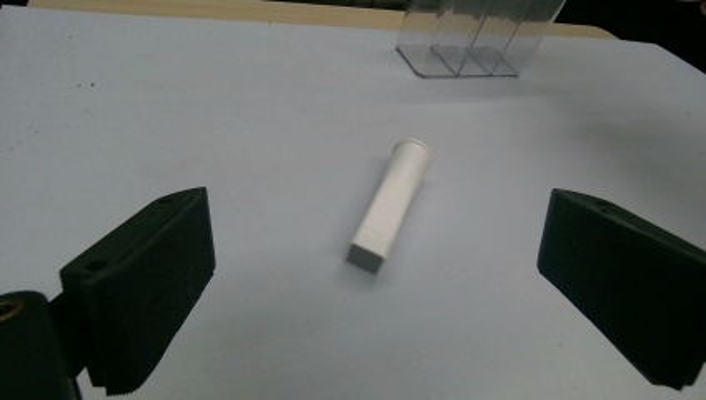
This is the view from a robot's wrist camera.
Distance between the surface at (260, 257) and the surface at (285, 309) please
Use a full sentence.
The surface at (285, 309) lies at a distance from the surface at (260, 257) of about 3.1 centimeters.
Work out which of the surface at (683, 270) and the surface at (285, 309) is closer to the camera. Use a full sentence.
Of the two, the surface at (683, 270) and the surface at (285, 309), the one nearest the camera is the surface at (683, 270).
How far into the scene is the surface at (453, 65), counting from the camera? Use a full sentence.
Relative to the camera, the surface at (453, 65) sits at a depth of 34.8 centimeters.
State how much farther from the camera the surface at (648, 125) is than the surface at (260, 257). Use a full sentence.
With the surface at (260, 257) set to zero depth, the surface at (648, 125) sits at 18.8 centimeters.
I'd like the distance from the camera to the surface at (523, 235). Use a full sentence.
From the lens, the surface at (523, 235) is about 23.3 centimeters away.
